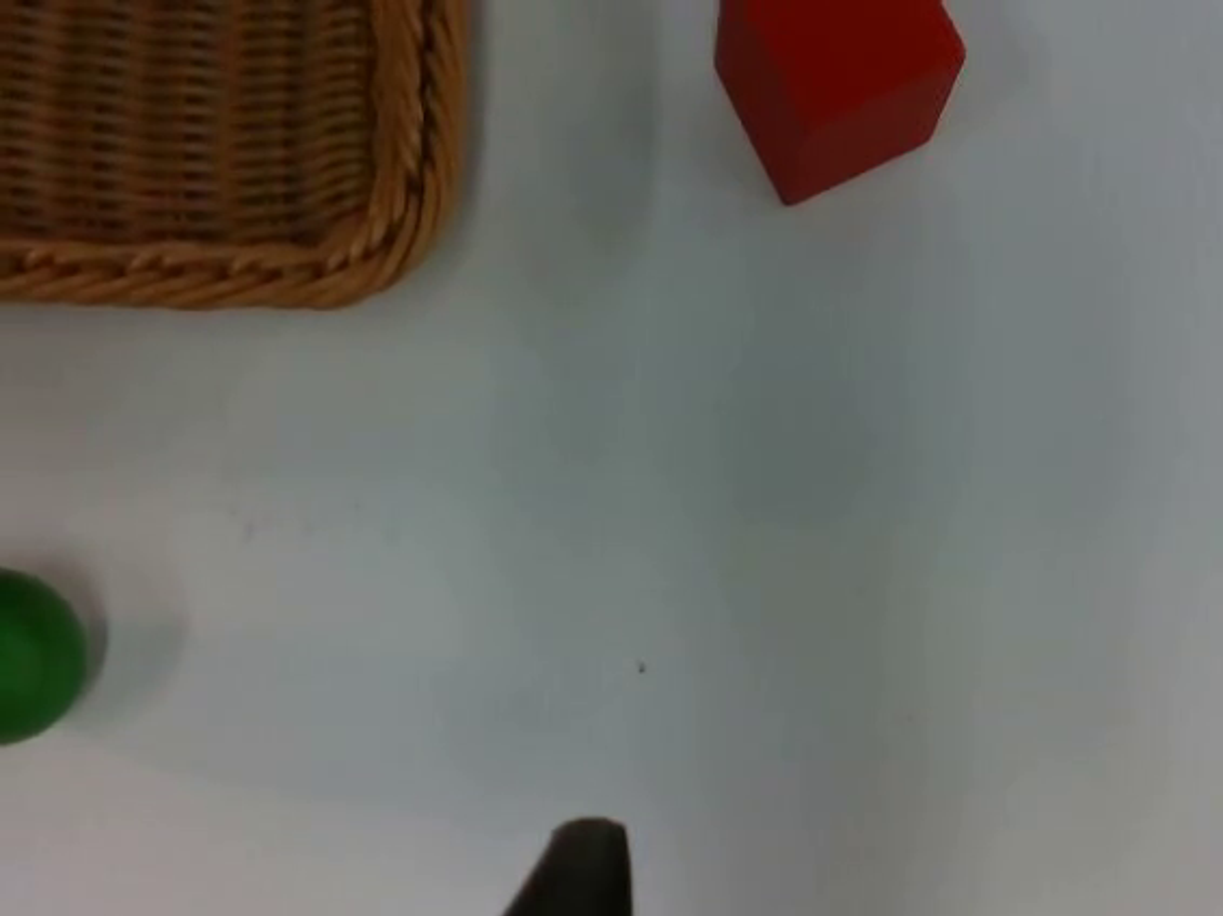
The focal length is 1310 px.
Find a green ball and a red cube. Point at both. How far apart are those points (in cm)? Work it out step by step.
Green ball: pixel (37, 653), depth ≈ 31.6 cm
Red cube: pixel (837, 85), depth ≈ 33.6 cm
Offset in the image plane ≈ 23.9 cm
Depth offset = 33.6 - 31.6 = 2.0 cm
Distance = √(offset in the image plane² + depth offset²) = √(23.9² + 2.0²) = 24.0 cm
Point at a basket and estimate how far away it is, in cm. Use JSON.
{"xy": [238, 150], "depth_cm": 36.2}
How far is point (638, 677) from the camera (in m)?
0.351
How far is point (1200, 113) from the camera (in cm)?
38.8
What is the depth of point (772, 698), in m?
0.351
